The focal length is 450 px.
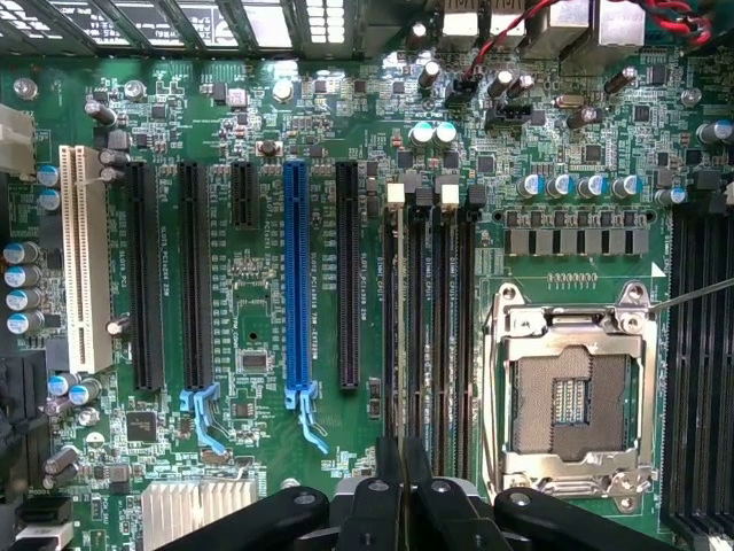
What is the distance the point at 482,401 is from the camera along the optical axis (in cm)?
19.4

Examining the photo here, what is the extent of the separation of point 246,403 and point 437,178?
0.124m

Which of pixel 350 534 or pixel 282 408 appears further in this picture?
pixel 282 408

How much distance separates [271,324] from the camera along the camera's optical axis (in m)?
0.189

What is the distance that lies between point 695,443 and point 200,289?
0.225 meters

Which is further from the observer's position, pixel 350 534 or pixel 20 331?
pixel 20 331

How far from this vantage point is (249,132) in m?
0.183

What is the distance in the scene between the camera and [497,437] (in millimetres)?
194

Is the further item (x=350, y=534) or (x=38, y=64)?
(x=38, y=64)

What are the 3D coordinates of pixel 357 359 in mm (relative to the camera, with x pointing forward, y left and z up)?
(189, 4, -33)

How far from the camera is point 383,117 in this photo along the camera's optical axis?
18.6 cm

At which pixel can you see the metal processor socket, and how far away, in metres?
(570, 392), 0.195 metres

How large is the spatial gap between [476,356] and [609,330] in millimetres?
59

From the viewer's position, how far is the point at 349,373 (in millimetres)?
188

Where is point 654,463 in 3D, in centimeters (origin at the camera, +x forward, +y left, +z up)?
(20.0, -12.9, -8.2)

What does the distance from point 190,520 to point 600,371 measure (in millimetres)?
185

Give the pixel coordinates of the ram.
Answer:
[400, 411]

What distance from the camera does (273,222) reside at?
0.186 metres

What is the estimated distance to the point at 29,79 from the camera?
17.6 cm
